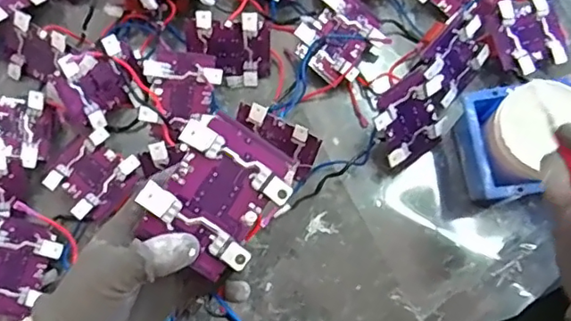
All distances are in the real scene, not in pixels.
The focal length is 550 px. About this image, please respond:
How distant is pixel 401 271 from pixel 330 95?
0.723ft

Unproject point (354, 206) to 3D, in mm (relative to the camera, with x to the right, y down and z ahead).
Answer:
(78, 52, 627)

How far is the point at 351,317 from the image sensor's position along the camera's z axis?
1.959ft

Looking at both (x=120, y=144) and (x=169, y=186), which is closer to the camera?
(x=169, y=186)

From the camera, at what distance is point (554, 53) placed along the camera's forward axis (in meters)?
0.645

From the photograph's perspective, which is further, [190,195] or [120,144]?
[120,144]

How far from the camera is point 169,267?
1.144 feet

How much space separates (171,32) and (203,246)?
379 mm

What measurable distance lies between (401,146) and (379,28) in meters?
0.156

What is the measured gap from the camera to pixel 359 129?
0.644 m

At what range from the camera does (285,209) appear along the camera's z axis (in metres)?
0.623

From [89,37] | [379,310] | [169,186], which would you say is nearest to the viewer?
[169,186]

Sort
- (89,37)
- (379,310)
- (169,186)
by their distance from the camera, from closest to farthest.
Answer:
1. (169,186)
2. (379,310)
3. (89,37)

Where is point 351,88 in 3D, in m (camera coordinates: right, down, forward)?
(0.079, -0.086, 0.660)

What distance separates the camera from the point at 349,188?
63.4cm

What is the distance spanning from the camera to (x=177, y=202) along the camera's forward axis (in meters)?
0.364

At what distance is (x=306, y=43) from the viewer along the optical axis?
2.092ft

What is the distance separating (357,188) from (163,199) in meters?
0.318

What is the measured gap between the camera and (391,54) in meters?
0.682

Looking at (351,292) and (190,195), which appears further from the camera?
(351,292)

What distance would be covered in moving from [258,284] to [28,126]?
0.311 metres

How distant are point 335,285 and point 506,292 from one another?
18.2 centimetres

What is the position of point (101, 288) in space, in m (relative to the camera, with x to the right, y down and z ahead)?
(-0.114, 0.079, 0.342)
